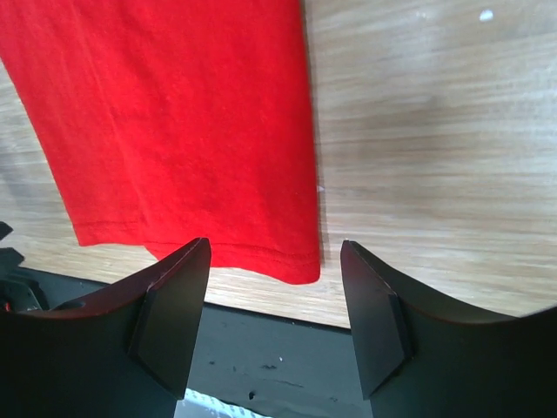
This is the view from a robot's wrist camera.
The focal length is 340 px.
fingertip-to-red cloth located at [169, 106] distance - 10.6 centimetres
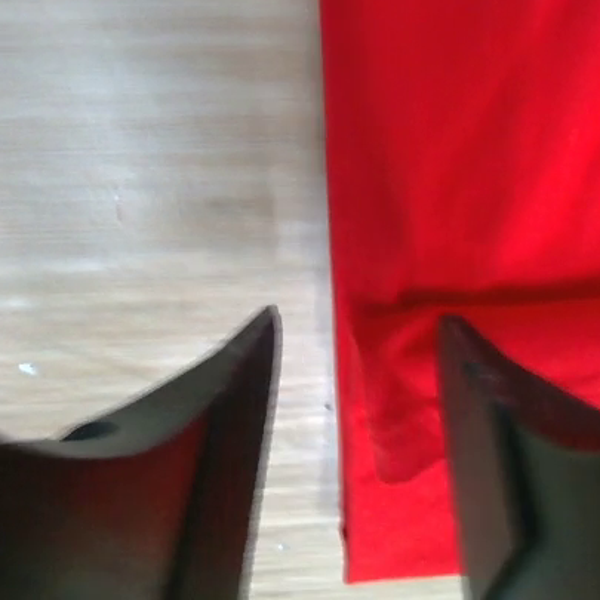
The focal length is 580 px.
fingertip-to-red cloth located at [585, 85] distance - 7.9 centimetres
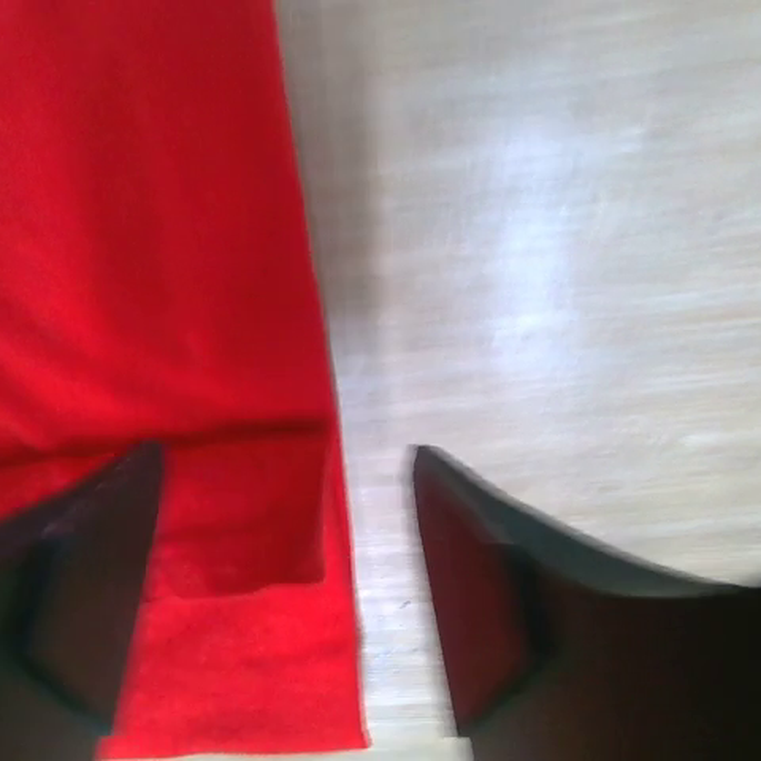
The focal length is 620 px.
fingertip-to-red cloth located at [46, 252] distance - 8.1 centimetres
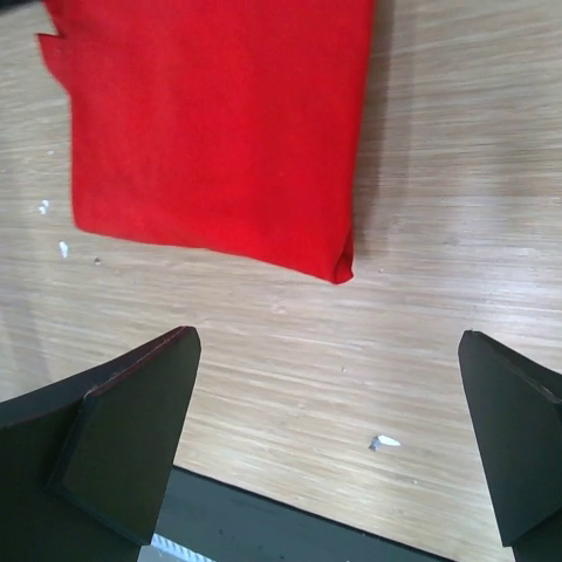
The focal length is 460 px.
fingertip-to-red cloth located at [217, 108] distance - 18.7 centimetres
